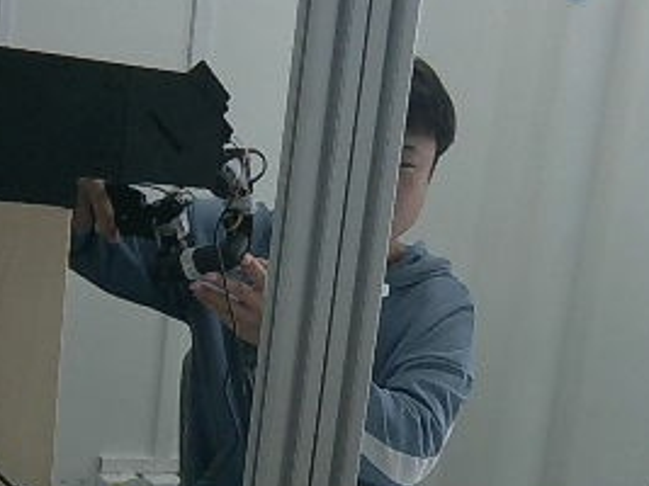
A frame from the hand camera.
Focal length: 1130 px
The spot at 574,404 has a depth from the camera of 104.1 inches.
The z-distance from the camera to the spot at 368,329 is 25.2 inches.
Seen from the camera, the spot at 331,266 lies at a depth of 24.7 inches.
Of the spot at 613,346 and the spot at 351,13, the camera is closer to the spot at 351,13.
